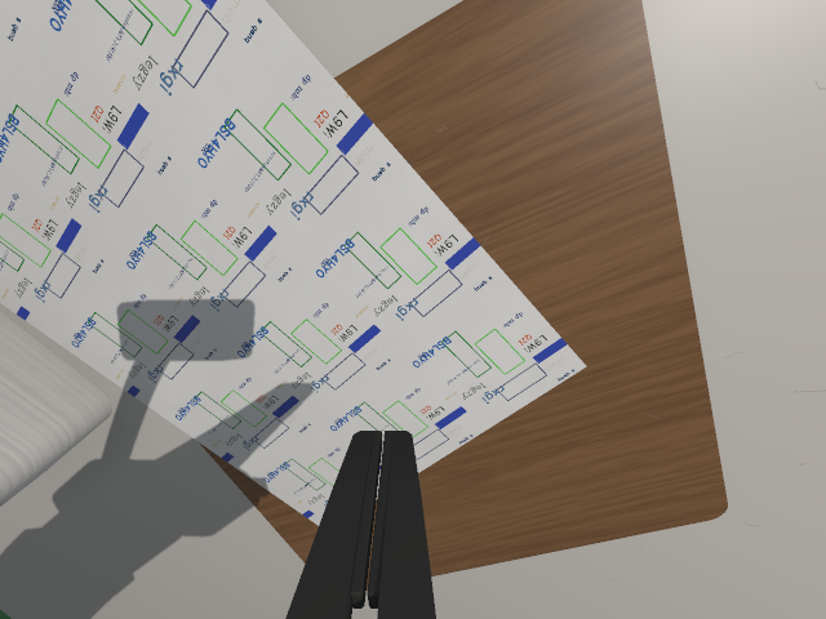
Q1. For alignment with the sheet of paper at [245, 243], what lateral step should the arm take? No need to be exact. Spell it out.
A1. left: three inches

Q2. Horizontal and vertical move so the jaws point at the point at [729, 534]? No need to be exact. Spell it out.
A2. right: eight inches and down: six inches

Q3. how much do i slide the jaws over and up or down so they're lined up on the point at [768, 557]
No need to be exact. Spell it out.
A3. right: ten inches and down: seven inches

